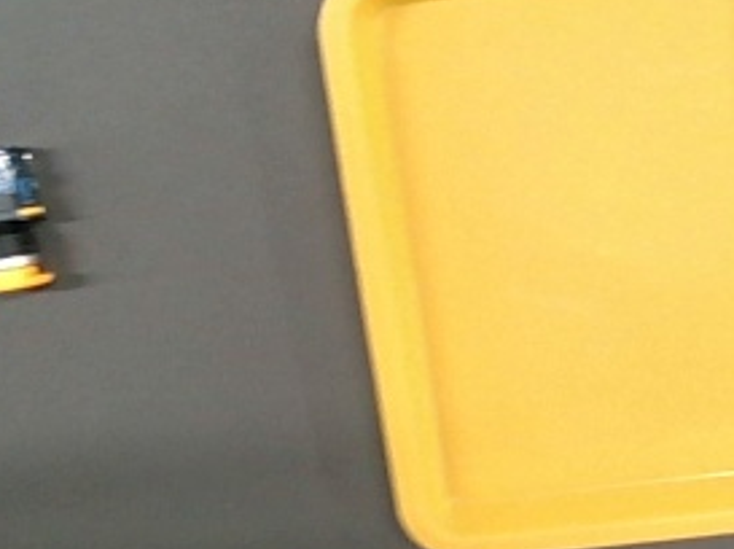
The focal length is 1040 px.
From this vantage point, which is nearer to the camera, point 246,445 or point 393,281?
point 393,281

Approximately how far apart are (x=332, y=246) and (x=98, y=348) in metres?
0.156

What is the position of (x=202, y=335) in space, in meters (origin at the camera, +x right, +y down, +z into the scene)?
(-0.095, 0.037, 0.620)

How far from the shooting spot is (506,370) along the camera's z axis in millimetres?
596

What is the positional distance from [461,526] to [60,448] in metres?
0.251

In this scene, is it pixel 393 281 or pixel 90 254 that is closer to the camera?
pixel 393 281

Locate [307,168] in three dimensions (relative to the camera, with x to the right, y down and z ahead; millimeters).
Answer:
(-32, -58, 591)

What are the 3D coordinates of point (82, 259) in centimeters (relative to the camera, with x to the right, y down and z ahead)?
(-16.4, -0.7, 62.1)

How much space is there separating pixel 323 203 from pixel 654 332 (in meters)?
0.200

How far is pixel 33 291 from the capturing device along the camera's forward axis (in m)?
0.630

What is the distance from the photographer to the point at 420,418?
1.947 feet

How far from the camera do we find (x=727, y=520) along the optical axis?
573 mm

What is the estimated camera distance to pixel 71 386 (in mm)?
638

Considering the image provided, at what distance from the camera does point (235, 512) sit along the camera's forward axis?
2.099 feet

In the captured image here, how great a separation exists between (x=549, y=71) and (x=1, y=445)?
398mm

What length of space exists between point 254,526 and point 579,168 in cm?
29.2

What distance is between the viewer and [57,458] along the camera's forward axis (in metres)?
0.649

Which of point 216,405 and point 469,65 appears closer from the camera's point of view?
point 469,65

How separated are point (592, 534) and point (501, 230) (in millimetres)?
183

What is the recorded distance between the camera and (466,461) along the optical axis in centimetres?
61.0

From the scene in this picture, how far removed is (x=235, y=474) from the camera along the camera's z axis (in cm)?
63.5
